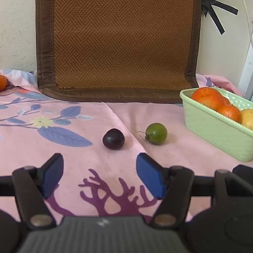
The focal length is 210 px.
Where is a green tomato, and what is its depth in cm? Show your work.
Position in the image: (156, 134)
Endpoints: (152, 144), (159, 123)
Apparent size = sqrt((159 - 152)^2 + (144 - 123)^2) = 22 px
Real size ≈ 2.9 cm
Distance = focal length * real size / apparent size = 210 * 2.9 / 22 = 27.7 cm
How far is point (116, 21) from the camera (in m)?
0.415
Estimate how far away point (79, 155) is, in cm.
22.8
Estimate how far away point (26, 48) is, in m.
0.409
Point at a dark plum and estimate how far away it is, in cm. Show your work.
Position in the image: (113, 138)
Endpoints: (106, 147), (122, 132)
Apparent size = sqrt((122 - 106)^2 + (147 - 132)^2) = 22 px
Real size ≈ 2.6 cm
Distance = focal length * real size / apparent size = 210 * 2.6 / 22 = 24.8 cm
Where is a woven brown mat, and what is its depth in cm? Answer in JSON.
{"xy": [121, 25], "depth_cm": 42.0}
